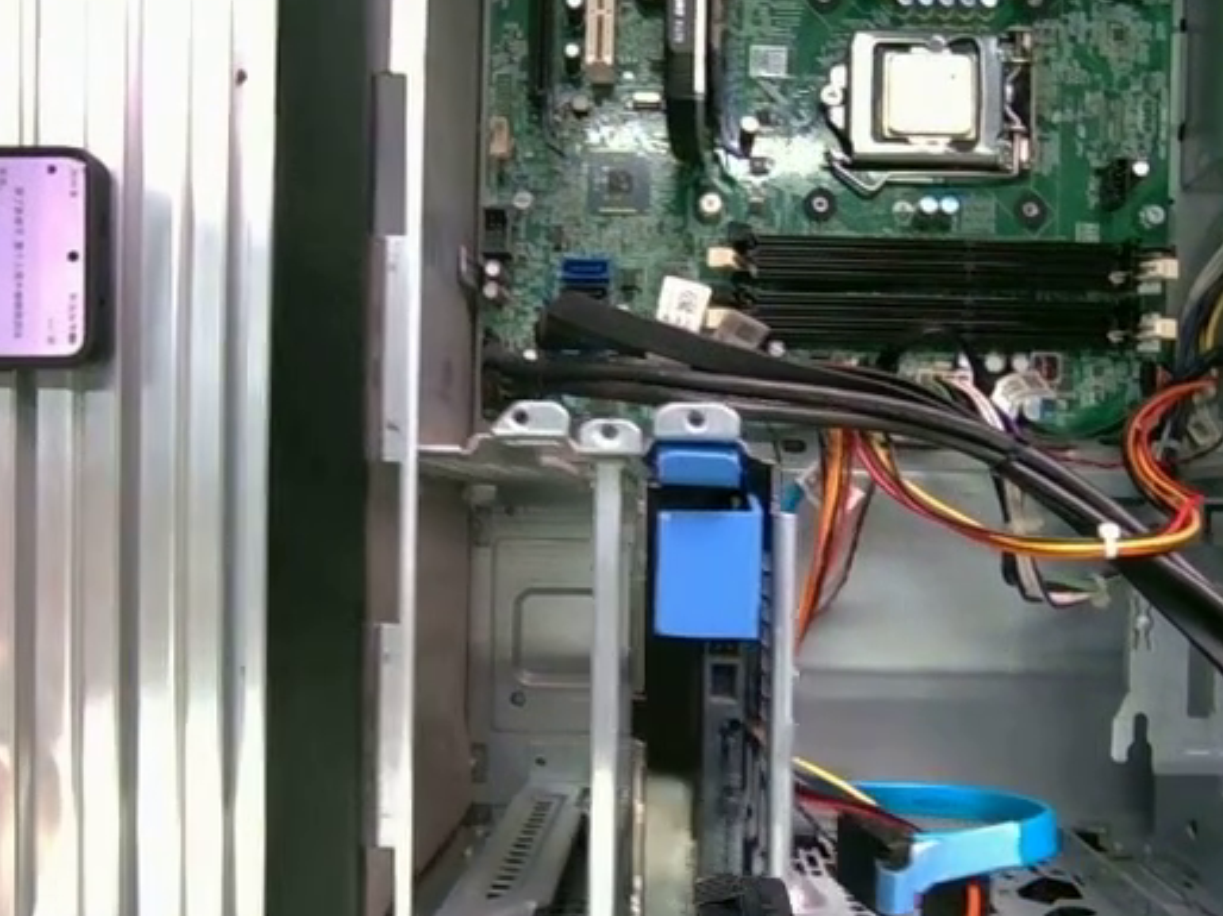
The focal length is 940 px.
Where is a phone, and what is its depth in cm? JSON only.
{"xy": [8, 253], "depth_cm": 34.0}
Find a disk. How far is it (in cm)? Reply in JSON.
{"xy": [698, 760], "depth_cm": 19.8}
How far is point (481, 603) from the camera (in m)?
0.348
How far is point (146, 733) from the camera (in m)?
0.354
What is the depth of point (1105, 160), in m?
0.334
